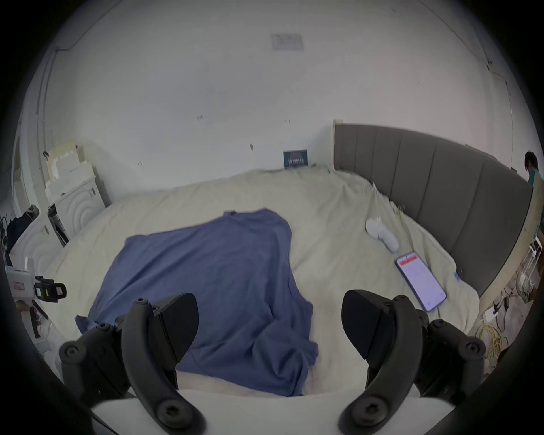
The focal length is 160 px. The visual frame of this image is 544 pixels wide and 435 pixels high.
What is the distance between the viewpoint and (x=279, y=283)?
0.32 m

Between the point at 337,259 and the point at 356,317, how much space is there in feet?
1.03

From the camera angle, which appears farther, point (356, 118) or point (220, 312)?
point (356, 118)

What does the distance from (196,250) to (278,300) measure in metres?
0.28

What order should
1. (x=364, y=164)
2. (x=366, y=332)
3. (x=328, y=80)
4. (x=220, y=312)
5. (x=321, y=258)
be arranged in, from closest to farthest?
(x=366, y=332) → (x=220, y=312) → (x=321, y=258) → (x=364, y=164) → (x=328, y=80)

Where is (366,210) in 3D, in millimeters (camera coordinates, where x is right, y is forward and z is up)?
(329, 501, 26)

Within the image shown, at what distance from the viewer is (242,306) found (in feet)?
0.95

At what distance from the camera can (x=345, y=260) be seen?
36.1 centimetres

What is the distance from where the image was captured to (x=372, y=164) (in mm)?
603

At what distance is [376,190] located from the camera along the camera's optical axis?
1.895 feet

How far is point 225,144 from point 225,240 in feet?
2.80

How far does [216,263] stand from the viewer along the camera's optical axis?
0.39 metres

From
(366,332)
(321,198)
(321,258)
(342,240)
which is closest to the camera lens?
(366,332)

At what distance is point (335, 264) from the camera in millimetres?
356

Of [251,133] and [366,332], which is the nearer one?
[366,332]

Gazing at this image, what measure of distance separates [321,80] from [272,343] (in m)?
1.38

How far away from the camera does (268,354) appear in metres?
0.20

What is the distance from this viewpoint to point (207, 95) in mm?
843

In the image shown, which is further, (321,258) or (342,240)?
(342,240)

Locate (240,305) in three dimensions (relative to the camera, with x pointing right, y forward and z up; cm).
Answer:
(-6.5, 29.4, -17.8)

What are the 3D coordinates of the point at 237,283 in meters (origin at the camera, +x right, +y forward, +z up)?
(-0.079, 0.339, -0.148)

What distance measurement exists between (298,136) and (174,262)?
1.07m

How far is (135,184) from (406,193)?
6.040 feet
